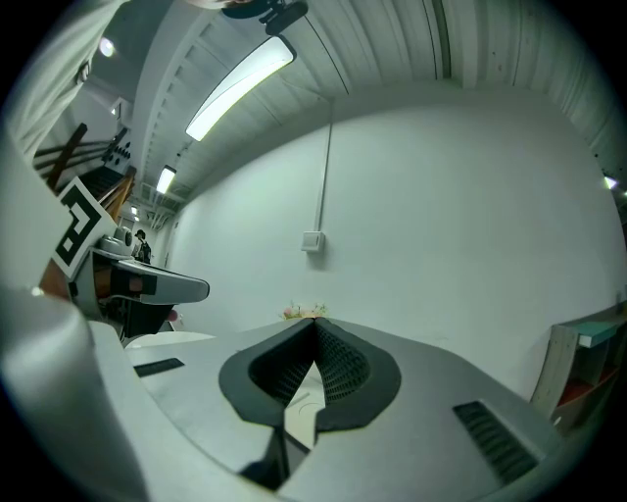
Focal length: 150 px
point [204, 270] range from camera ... 1.205 metres
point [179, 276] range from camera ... 0.120 metres
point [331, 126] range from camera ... 0.827 metres
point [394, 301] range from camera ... 0.455 metres
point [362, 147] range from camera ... 0.668 metres
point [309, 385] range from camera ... 0.446 metres
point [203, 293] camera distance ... 0.142 metres
